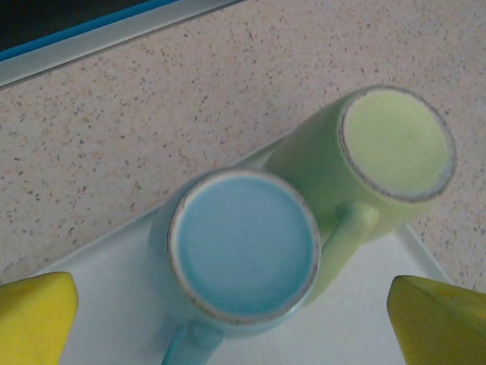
> On the image's horizontal axis, does the light blue mug @ x=235, y=248 fall left or right of the green mug @ x=369, y=160?
Left
> So, is the white tray @ x=121, y=332 currently left of my fingers? Return a boolean.
True
> Relative to the camera, is the white tray @ x=121, y=332 closer or farther than the light blue mug @ x=235, y=248?
Farther
> which vertical way in the frame should the gripper move to line up with the white tray @ x=121, y=332?
Down
> To place the green mug @ x=369, y=160 at the light blue mug @ x=235, y=248, would a person move it down or up in the picture?
Down
